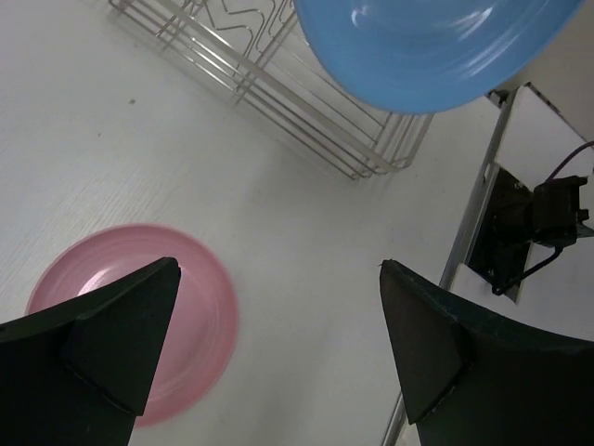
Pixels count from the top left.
Is it false that the blue plate near <409, 56> sits left of the photo's centre?
1. no
2. yes
2. yes
If this photo were rotated 180 degrees, would the pink plate near <199, 346> end up left of centre?
1. no
2. yes
1. no
